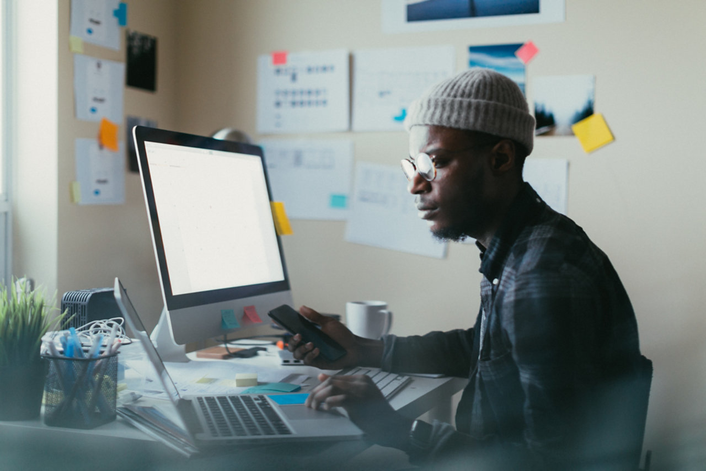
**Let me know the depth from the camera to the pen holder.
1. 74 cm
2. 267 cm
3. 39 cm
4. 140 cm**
4

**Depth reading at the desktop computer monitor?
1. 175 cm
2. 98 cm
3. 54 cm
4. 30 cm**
1

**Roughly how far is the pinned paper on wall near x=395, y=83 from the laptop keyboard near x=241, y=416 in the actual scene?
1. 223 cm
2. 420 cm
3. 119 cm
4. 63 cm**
3

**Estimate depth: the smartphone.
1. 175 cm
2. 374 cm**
1

